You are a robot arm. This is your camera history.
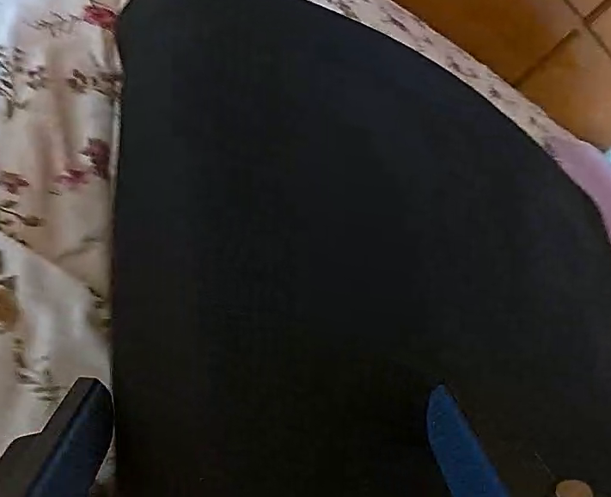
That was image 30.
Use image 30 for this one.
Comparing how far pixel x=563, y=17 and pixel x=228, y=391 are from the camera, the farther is pixel x=563, y=17.
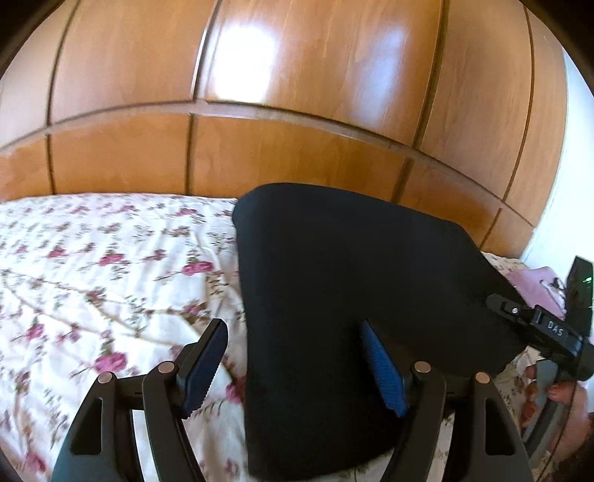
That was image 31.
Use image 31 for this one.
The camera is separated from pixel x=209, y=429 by 92 mm.
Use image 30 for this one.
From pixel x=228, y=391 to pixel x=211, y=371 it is 6 mm.
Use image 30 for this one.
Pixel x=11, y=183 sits 145 mm from the camera.
